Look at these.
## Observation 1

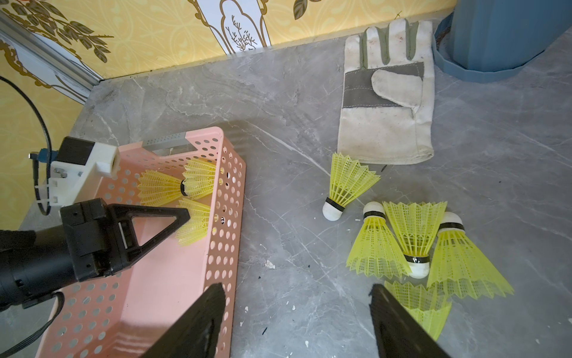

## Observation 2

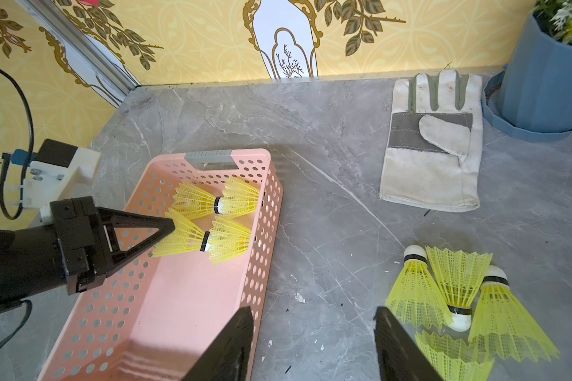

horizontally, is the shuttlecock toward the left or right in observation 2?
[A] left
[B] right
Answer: [B]
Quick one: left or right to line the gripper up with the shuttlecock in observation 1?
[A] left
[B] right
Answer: [B]
